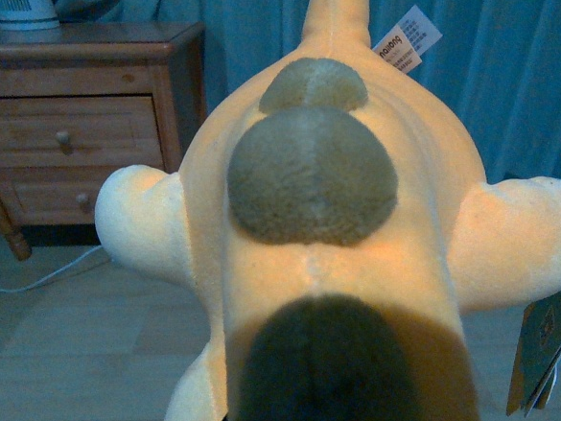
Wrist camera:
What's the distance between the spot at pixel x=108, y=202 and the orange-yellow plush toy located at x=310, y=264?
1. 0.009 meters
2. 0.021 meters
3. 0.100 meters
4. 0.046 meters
3.
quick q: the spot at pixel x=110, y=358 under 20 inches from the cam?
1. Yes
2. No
2.
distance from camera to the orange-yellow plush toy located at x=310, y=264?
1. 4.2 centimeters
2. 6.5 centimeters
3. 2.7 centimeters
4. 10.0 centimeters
2.
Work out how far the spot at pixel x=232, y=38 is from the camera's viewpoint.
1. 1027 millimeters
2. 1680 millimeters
1.
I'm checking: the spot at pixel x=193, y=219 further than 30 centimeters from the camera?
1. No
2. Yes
1.
